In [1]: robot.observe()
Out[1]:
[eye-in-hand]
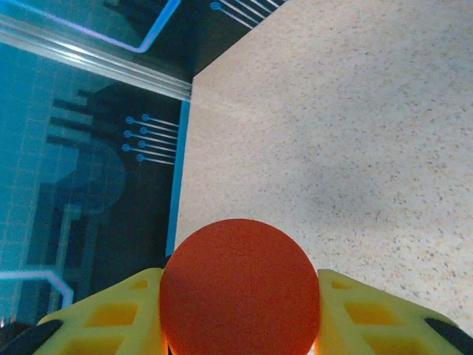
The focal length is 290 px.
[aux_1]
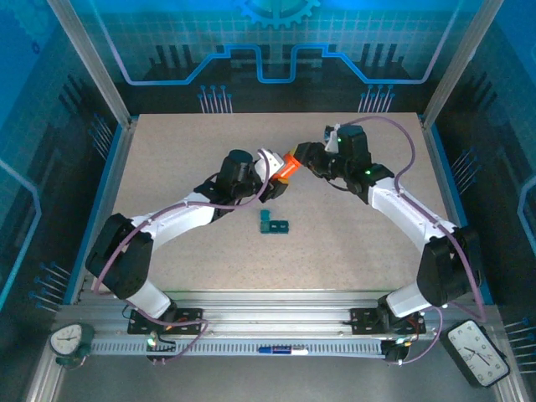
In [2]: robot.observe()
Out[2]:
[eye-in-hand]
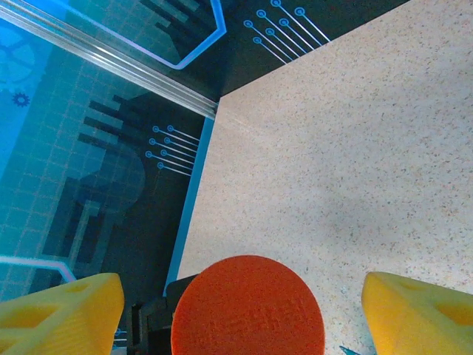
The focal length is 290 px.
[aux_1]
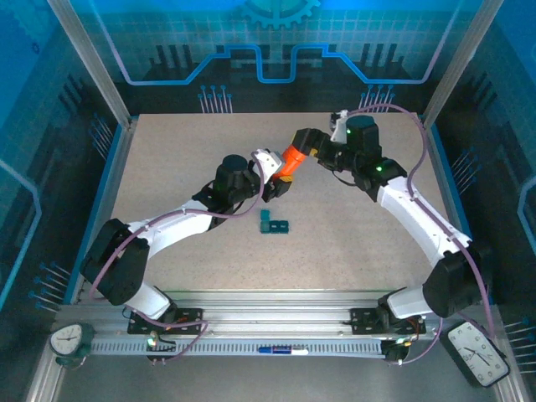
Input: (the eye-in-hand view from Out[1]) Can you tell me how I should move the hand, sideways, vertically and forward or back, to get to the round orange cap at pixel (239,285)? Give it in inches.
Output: Left 0.0 inches / up 0.3 inches / back 0.3 inches.
